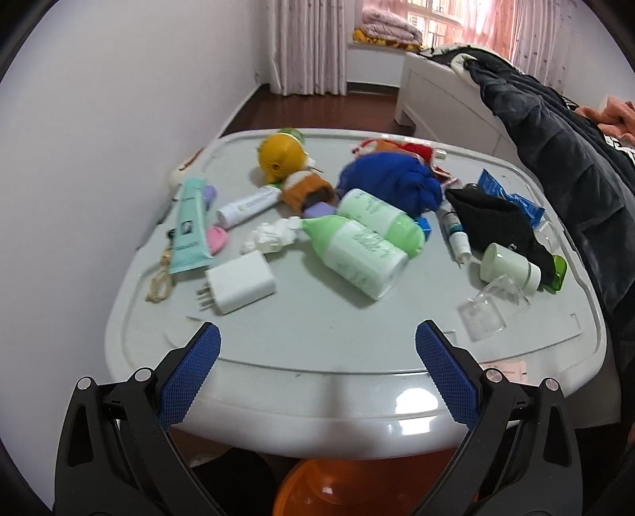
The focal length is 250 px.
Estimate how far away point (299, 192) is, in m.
0.250
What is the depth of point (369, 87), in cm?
158.4
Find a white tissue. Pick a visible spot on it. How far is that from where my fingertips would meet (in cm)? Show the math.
Where the fingertips would meet: at (319, 323), depth ~ 13.1 cm
White tissue: at (268, 237), depth ~ 21.7 cm
Ahead = object depth - fingertip depth = 21.7 - 13.1 = 8.6 cm
Right of the fingertips ~ -4.6 cm
Down from the fingertips ~ -5.4 cm
Straight-line distance = sqrt(ahead**2 + right**2 + down**2) = sqrt(8.6**2 + (-4.6)**2 + (-5.4)**2) = 11.1 cm
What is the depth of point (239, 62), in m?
1.021
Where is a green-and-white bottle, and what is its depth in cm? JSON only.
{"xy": [349, 248], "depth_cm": 19.2}
